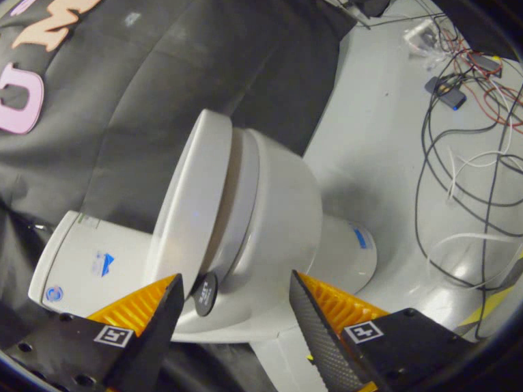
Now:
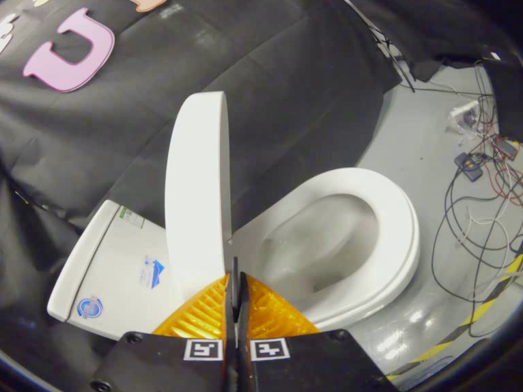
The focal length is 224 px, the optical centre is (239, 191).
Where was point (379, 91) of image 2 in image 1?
[329, 38]
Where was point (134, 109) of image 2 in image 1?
[78, 130]
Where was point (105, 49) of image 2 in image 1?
[38, 90]
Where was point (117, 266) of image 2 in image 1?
[73, 261]
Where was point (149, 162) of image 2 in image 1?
[106, 170]
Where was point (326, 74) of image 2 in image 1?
[244, 36]
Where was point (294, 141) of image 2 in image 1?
[230, 113]
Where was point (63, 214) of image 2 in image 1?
hidden
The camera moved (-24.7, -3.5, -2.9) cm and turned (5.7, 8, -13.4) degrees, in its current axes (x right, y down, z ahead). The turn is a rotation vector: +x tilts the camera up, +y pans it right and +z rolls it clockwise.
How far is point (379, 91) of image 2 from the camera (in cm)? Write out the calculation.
Same point in image 1: (329, 38)
Lens distortion: too large to triangulate
Estimated depth ≈ 76.8 cm
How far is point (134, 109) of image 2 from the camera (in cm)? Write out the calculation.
Same point in image 1: (78, 130)
Lens distortion: too large to triangulate
Estimated depth ≈ 56.0 cm
